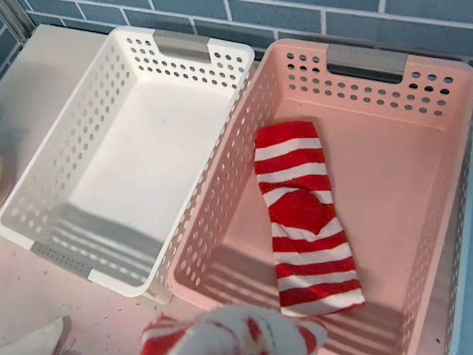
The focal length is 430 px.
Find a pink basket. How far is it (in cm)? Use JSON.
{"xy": [394, 126], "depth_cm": 50.5}
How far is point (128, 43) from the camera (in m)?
0.592
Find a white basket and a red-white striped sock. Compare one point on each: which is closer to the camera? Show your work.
White basket: pixel (103, 190), depth ≈ 57.4 cm
Red-white striped sock: pixel (317, 278), depth ≈ 42.9 cm
Depths: 42.9 < 57.4
Closer to the camera: red-white striped sock
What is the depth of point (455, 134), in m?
0.426
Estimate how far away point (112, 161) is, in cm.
59.1
